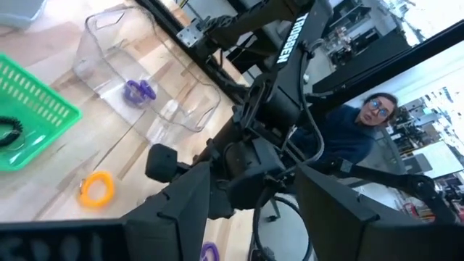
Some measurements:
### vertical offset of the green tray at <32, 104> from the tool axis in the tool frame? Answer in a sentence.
The gripper's vertical error to the green tray at <32, 104>, expressed in its own frame, is 2.0 cm down.

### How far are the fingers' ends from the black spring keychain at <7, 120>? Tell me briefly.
38.2 cm.

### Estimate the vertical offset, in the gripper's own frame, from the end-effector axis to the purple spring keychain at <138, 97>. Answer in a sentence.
The gripper's vertical error to the purple spring keychain at <138, 97>, expressed in its own frame, is 3.5 cm down.

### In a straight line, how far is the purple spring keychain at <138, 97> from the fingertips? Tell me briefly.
roughly 40.2 cm

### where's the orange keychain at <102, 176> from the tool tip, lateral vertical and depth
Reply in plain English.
Approximately 22.4 cm to the left, 14.1 cm down and 23.4 cm forward.

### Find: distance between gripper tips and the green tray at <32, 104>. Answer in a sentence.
Distance is 38.0 cm.

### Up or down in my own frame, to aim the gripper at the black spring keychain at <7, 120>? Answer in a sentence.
In the gripper frame, pointing straight at the black spring keychain at <7, 120> requires the gripper to move down.

